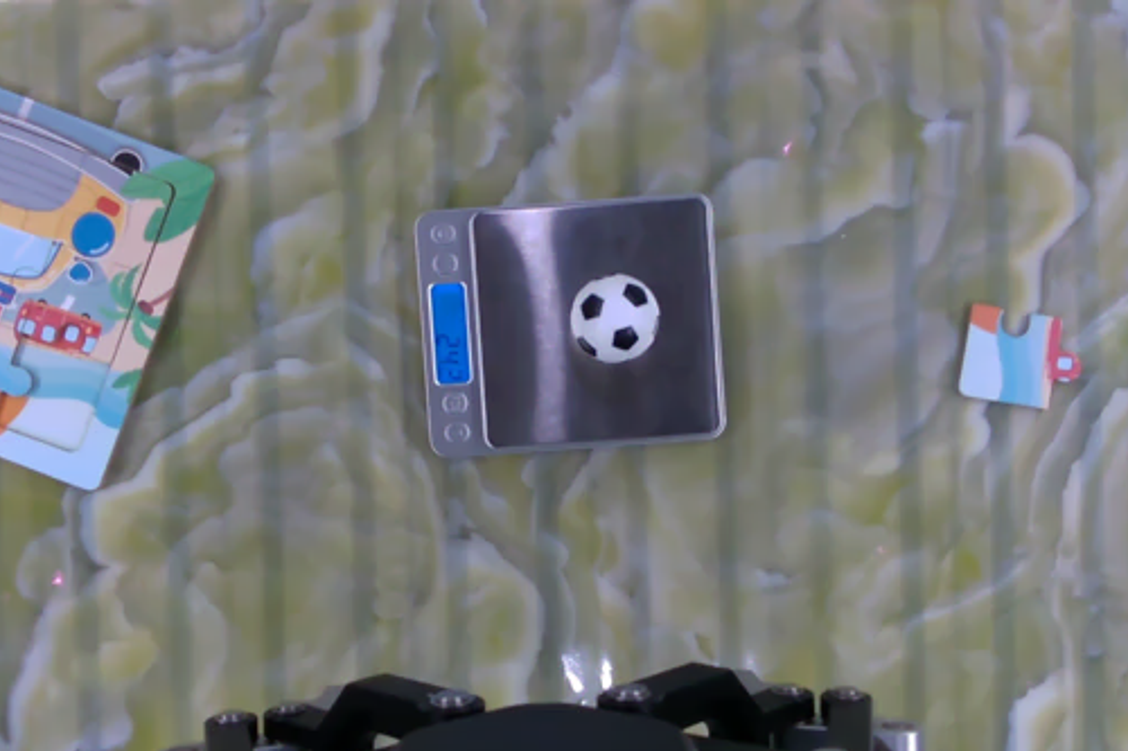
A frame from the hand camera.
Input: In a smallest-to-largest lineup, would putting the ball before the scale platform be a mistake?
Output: No.
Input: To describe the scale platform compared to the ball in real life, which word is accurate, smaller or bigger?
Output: Bigger.
